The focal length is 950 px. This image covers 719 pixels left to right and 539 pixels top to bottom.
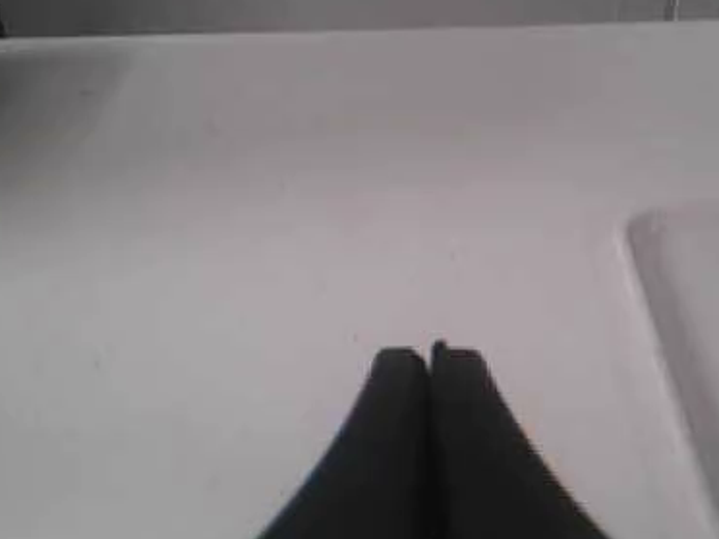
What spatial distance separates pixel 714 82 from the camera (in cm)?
60.9

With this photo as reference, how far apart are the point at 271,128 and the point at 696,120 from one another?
0.863 feet

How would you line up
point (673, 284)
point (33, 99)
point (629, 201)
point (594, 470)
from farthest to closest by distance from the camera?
point (33, 99) → point (629, 201) → point (673, 284) → point (594, 470)

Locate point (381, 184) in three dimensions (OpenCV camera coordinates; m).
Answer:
(0.012, -0.047, 0.529)

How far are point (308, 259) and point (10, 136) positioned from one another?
0.244 metres

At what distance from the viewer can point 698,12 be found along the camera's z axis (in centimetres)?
106.9

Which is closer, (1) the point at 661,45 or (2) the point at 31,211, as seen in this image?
(2) the point at 31,211

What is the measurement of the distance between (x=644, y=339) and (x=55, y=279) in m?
0.278

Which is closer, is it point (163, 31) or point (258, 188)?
point (258, 188)

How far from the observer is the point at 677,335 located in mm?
409

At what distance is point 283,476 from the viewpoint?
36.4 cm

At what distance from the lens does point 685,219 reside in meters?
0.472

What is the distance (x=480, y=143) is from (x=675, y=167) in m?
0.113

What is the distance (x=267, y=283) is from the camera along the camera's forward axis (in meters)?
0.461

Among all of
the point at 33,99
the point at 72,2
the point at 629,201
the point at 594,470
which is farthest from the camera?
the point at 72,2

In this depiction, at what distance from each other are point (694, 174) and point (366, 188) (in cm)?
18.3

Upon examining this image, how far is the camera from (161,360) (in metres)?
0.421

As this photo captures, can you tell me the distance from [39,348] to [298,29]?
773mm

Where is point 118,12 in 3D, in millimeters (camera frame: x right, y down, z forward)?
(-292, -312, 1149)

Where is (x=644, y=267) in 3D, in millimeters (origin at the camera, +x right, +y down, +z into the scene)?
(135, -1, 446)

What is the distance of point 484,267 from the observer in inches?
18.10

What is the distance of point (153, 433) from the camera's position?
15.19 inches

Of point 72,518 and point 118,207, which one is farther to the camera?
point 118,207
